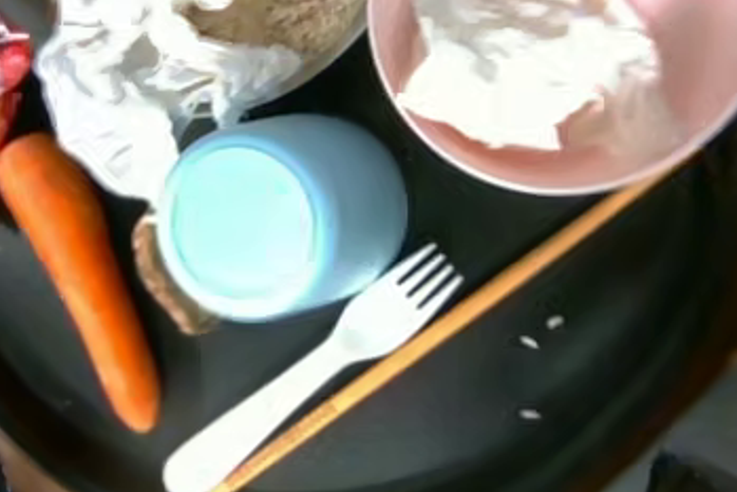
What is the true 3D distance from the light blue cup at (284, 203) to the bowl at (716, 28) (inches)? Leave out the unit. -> 5.7
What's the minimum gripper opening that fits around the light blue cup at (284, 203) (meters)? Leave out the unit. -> 0.058
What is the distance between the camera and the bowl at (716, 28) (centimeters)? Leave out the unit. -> 21.0
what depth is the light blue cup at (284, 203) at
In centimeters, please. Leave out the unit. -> 19.8
